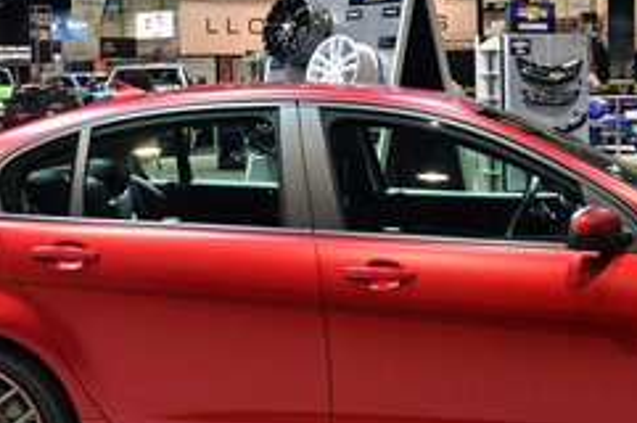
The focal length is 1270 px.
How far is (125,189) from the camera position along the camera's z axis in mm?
4111

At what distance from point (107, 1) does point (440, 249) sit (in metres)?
37.2

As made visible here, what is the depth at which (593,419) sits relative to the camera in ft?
12.0

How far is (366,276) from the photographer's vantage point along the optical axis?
3717 mm

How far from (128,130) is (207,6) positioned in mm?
24462

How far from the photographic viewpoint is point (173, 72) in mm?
24548

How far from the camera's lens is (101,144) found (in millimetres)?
4085

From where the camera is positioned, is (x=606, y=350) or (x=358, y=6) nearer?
(x=606, y=350)

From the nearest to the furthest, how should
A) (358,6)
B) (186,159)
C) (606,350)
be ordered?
(606,350), (186,159), (358,6)

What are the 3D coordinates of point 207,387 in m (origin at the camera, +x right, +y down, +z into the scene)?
(-0.33, 0.52, 3.84)

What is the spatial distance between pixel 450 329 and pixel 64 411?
3.91 ft

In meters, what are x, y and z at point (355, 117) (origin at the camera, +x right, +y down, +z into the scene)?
(0.12, -0.29, 3.97)

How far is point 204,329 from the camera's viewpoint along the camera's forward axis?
381 centimetres

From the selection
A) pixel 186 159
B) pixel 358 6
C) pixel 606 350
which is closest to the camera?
pixel 606 350

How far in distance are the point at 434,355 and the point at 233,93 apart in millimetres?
1069

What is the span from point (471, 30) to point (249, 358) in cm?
2370

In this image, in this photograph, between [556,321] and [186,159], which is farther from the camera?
[186,159]

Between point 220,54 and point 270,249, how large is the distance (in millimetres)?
24898

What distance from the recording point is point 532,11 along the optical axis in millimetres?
19273

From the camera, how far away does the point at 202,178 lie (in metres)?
4.40

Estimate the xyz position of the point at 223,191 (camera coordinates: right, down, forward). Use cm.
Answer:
(-31, -7, 420)

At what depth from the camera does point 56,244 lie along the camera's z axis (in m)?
3.89
